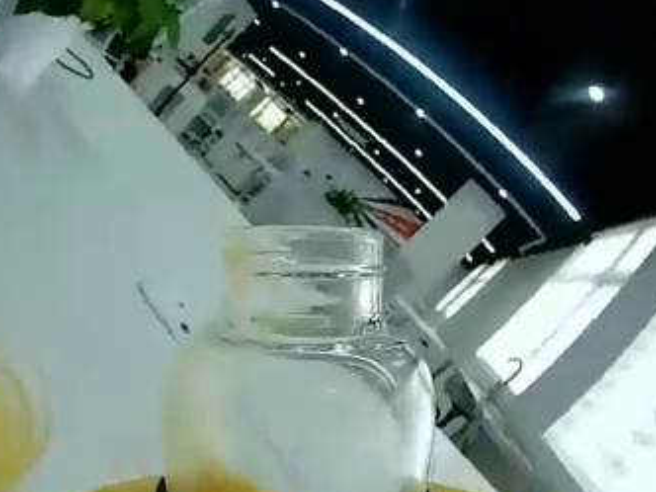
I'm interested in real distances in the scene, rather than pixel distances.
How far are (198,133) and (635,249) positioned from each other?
4.425m

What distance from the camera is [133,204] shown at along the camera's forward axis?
49.5 cm

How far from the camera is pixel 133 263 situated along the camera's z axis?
0.384 meters

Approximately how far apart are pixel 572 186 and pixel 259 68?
3.736m

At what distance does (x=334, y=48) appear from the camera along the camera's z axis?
4.800 m

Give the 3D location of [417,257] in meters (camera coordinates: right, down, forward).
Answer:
(1.033, 0.128, 4.740)

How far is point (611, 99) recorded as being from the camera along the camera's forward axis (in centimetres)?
237.8

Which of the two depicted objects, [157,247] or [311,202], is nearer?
[157,247]

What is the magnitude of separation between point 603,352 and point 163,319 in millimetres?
2240

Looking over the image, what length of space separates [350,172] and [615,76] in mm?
3193

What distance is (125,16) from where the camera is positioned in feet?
1.410

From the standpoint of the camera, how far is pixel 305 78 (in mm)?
4804

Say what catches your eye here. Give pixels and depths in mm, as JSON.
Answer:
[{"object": "bottle", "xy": [299, 487], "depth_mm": 70}]

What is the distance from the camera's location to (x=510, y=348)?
3165 mm

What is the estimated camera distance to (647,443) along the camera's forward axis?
3.344 feet

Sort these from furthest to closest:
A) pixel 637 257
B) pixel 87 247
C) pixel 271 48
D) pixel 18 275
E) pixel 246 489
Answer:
pixel 271 48 > pixel 637 257 > pixel 87 247 > pixel 18 275 > pixel 246 489

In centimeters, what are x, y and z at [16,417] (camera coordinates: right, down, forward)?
(-15.7, 8.4, 15.5)

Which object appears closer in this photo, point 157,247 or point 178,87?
point 157,247
